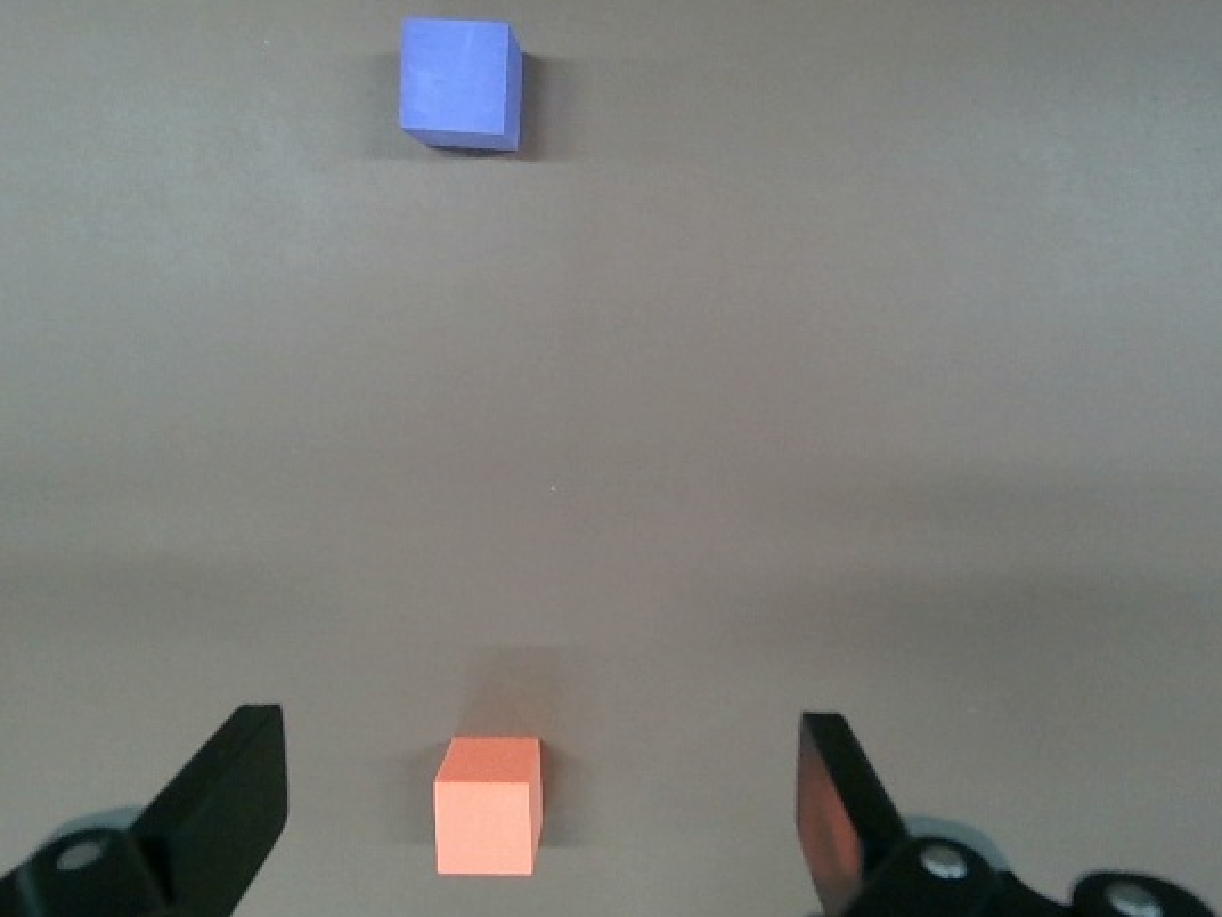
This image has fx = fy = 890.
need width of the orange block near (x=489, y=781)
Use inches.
around 2.6 inches
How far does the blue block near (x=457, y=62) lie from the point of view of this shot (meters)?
around 0.485 meters
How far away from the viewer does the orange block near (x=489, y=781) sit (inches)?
around 21.6 inches
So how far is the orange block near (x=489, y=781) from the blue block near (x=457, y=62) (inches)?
around 16.9 inches
